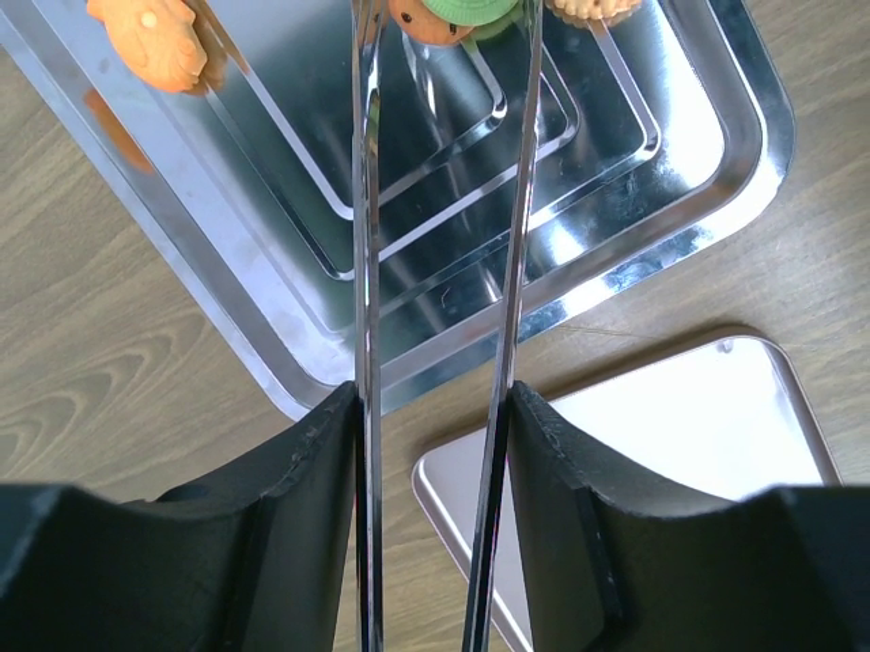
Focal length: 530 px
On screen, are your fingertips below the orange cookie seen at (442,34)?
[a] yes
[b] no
a
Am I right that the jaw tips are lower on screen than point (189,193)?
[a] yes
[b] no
a
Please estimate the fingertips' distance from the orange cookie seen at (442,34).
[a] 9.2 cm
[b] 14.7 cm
b
